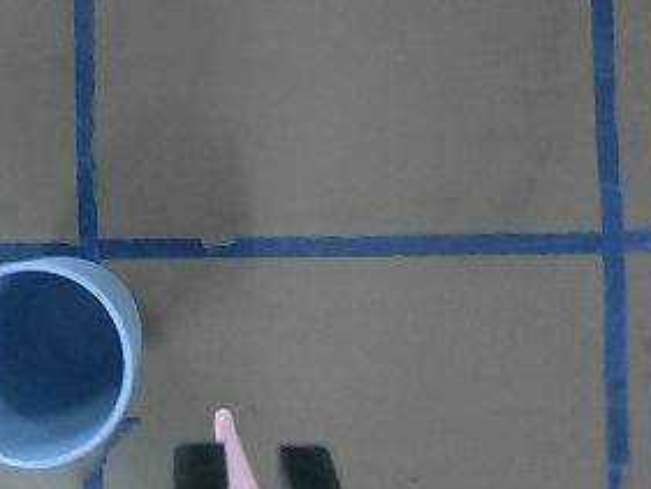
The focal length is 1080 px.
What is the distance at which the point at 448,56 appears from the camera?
1.667 ft

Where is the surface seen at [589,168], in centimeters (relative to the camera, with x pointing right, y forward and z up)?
(12.0, 51.6, 3.6)

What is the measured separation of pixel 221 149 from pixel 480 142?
0.12 m

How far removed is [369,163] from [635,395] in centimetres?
16.0

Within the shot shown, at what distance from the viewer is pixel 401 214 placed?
51.4 centimetres

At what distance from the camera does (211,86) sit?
1.654 ft

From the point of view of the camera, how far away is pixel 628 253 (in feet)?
1.71

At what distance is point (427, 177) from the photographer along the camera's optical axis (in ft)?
1.68

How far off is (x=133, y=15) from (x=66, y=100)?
52 millimetres

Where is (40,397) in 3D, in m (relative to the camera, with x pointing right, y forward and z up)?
(-0.127, 0.479, -0.069)

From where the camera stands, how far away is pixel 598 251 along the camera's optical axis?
0.52 meters

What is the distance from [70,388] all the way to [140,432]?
42 mm

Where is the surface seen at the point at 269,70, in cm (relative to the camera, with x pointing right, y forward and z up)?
(-2.6, 50.5, 8.2)

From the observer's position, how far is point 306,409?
0.52 meters

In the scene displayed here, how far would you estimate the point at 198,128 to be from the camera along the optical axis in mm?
506

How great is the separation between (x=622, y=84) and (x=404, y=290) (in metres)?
0.14

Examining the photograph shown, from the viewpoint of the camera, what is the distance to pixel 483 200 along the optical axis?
515mm

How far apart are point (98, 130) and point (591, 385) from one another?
25.7cm
